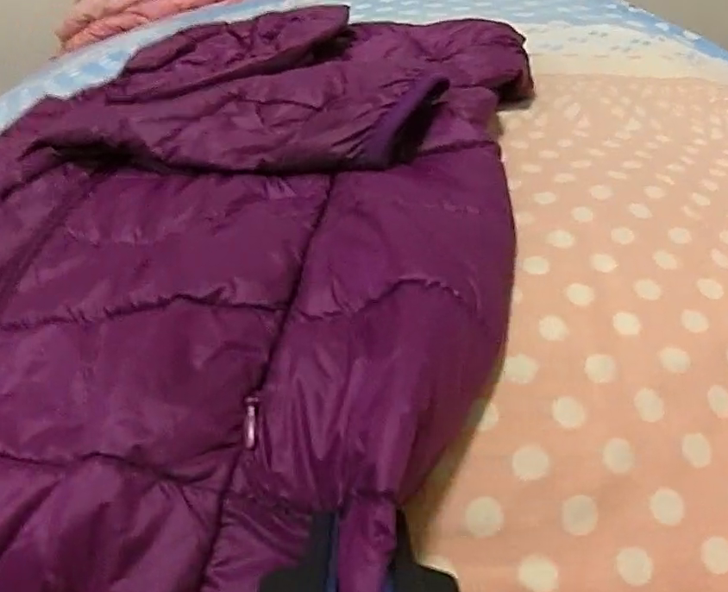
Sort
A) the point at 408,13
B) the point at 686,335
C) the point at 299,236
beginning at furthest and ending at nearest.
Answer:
the point at 408,13, the point at 299,236, the point at 686,335

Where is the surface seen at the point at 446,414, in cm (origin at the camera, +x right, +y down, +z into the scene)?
(2.1, 3.0, 13.3)

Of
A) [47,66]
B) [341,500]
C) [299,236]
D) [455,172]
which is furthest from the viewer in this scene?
[47,66]

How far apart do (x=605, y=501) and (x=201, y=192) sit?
0.210m

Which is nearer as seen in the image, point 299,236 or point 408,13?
point 299,236

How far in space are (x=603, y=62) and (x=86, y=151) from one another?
1.370ft

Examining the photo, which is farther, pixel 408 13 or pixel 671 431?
pixel 408 13

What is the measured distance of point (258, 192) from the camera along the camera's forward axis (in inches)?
9.09

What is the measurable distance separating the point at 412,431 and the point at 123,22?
1581 mm

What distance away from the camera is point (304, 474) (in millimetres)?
119

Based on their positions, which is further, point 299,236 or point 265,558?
point 299,236

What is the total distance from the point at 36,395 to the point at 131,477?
56mm

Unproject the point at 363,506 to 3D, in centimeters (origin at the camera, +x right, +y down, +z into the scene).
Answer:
(0.0, 4.3, 10.3)

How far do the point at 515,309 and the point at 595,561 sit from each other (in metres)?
0.090

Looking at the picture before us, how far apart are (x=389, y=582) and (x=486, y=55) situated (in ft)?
1.076

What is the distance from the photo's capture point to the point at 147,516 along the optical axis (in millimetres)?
113

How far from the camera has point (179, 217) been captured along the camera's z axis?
22.4cm

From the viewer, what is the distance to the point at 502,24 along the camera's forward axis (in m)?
0.364

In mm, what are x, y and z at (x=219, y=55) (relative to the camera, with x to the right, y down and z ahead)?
(-113, -199, 386)

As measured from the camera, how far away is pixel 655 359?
14.9cm

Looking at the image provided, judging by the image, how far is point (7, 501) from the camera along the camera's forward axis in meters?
0.112

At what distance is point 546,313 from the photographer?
17.2 cm

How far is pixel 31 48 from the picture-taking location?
5.841 feet
